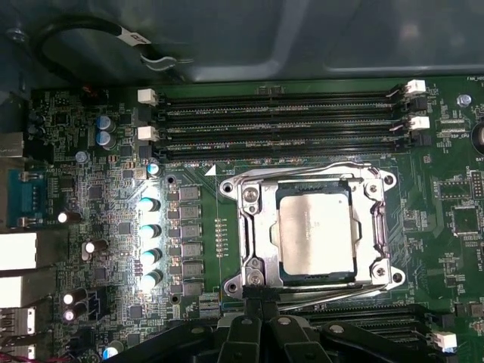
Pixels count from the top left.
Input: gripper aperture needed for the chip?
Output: 4.1 centimetres.
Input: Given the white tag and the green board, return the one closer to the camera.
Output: The white tag.
